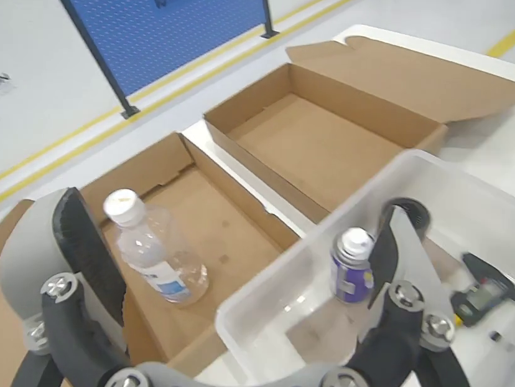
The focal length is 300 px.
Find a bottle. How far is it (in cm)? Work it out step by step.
Location: (152, 243)
Edges: (127, 264), (178, 230)
Apparent span = sqrt((178 - 127)^2 + (264 - 230)^2) = 61 px
Actual span: about 6.0 cm
Distance from the camera = focal length * actual span / apparent span = 300 * 6.0 / 61 = 29.5 cm
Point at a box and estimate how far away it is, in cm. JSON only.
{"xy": [323, 123], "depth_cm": 54.4}
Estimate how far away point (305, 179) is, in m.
0.472
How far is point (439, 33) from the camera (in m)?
2.014
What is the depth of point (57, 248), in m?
0.093
